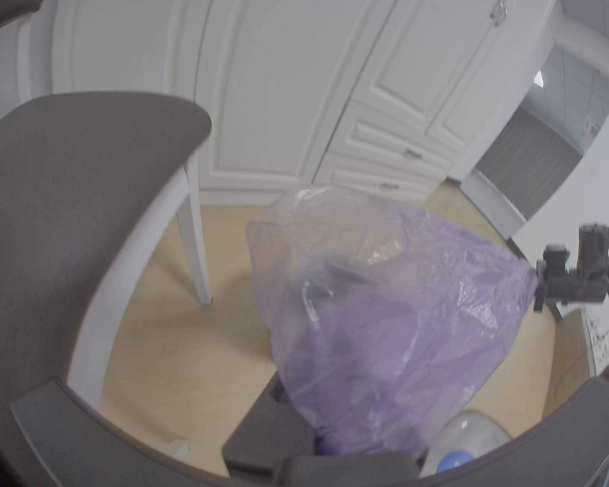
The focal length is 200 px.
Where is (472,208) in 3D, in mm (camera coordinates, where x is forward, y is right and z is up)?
(1763, 1926, 378)

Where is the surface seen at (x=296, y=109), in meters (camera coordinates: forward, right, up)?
(0.461, -0.029, 0.358)

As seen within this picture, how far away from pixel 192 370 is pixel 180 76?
64.0 centimetres

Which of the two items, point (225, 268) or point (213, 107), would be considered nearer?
point (213, 107)

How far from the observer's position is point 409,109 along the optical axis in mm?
526

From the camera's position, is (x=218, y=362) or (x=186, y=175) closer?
(x=186, y=175)

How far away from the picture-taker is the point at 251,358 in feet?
1.376

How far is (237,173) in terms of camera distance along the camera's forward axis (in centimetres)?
57.8

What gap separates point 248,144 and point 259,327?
49.0 centimetres

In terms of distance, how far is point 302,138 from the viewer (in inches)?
21.28

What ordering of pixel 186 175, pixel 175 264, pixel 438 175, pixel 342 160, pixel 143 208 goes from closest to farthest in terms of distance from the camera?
pixel 143 208 → pixel 186 175 → pixel 175 264 → pixel 342 160 → pixel 438 175

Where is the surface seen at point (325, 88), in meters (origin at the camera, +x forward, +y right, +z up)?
(0.426, 0.049, 0.410)

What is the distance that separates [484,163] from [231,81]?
22.109 feet

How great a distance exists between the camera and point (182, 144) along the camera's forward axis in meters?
0.124

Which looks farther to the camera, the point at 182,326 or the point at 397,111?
the point at 397,111

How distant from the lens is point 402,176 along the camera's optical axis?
803 mm

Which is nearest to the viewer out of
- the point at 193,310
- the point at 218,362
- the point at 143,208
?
the point at 143,208

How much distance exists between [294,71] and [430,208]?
1.338 meters

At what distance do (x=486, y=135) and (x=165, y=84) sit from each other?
2.694 metres

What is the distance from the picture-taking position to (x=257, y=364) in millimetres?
415

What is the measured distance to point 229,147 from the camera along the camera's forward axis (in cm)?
50.0

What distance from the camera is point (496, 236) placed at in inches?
59.84

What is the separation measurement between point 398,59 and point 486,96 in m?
0.573
